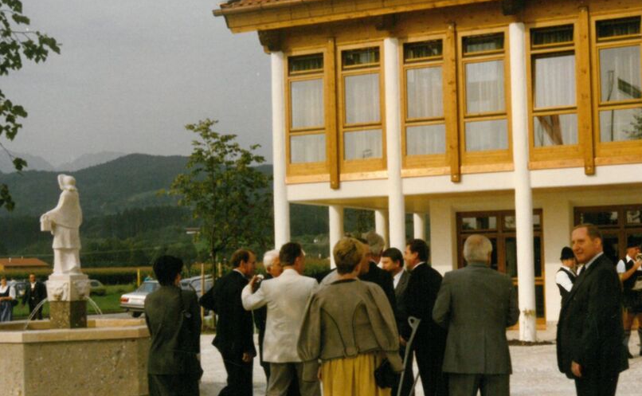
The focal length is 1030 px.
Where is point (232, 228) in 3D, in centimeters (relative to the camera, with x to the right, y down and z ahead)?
(-283, 98, 3323)

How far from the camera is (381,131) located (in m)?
22.6

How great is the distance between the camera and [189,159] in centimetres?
3358

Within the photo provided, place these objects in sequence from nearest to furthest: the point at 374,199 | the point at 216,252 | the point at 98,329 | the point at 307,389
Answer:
the point at 307,389 → the point at 98,329 → the point at 374,199 → the point at 216,252

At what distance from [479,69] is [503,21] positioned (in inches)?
44.2

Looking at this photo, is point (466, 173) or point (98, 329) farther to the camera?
point (466, 173)

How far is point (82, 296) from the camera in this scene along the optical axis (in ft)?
44.9

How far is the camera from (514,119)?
69.2 ft

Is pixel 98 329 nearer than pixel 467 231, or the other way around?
pixel 98 329

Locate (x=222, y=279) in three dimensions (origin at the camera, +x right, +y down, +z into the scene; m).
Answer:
(-0.93, 0.77, 9.75)

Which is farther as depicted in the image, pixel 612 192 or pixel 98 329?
pixel 612 192

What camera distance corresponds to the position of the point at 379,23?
73.0 feet

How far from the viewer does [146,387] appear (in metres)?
12.0

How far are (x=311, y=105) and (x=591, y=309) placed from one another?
16585mm

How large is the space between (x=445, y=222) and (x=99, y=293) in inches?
2226

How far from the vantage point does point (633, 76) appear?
20477mm

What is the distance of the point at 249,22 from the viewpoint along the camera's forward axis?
2323cm

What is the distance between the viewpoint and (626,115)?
2044cm

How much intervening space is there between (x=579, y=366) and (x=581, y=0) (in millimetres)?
14669

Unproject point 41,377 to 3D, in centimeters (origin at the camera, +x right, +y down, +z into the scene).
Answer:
(-311, 200, 1156)

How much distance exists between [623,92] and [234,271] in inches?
512

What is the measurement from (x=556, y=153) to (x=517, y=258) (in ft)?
9.05

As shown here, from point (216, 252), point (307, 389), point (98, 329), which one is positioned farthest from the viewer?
point (216, 252)
